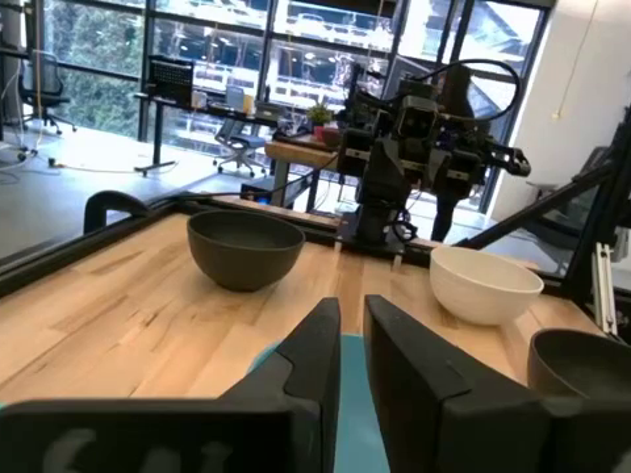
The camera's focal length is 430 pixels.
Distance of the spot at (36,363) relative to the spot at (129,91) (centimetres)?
Approx. 522.6 cm
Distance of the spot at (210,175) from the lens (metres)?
Approx. 5.118 m
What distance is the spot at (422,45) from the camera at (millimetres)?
Approx. 4262 mm
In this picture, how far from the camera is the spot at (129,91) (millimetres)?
Approx. 4873 mm
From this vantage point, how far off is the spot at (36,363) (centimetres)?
Approx. 34.6 cm
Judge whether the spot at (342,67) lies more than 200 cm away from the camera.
Yes
